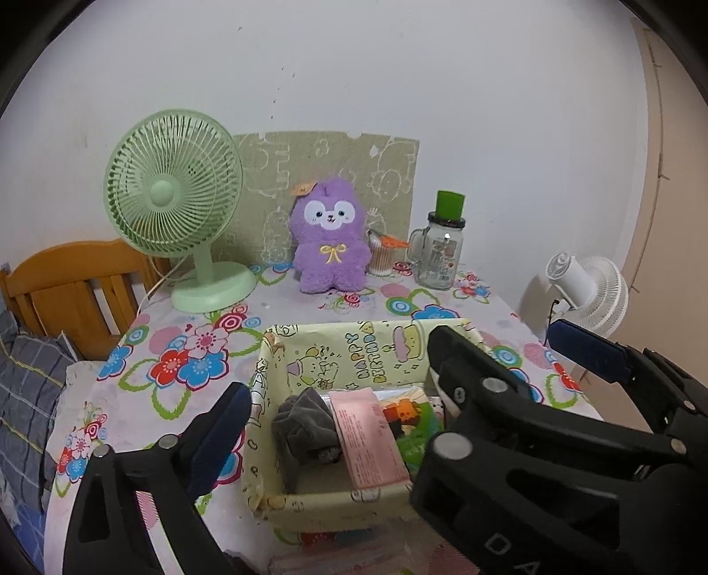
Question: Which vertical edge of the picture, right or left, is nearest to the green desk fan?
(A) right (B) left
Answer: (B) left

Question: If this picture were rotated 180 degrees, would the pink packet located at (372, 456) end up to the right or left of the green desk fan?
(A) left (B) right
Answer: (A) left

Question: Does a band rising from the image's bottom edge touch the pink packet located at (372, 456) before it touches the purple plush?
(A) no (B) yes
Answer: (B) yes

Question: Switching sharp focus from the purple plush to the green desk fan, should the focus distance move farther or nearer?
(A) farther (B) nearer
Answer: (B) nearer

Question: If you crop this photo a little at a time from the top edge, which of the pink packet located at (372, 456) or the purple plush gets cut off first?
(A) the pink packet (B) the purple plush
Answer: (B) the purple plush

